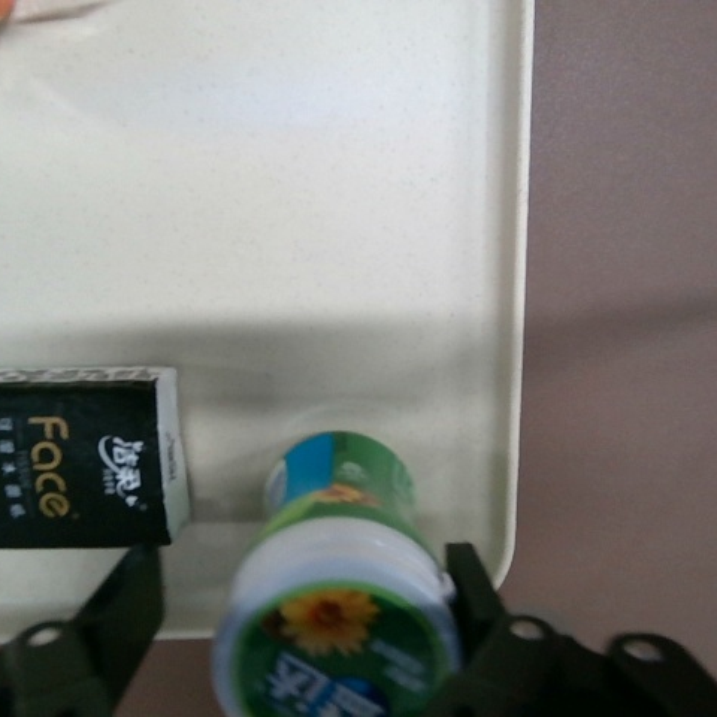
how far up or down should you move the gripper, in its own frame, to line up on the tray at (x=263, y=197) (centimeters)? 10.0 up
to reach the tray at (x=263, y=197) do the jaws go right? No.
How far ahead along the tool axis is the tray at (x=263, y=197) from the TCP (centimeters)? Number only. 3.7
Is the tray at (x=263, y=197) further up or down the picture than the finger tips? Up.
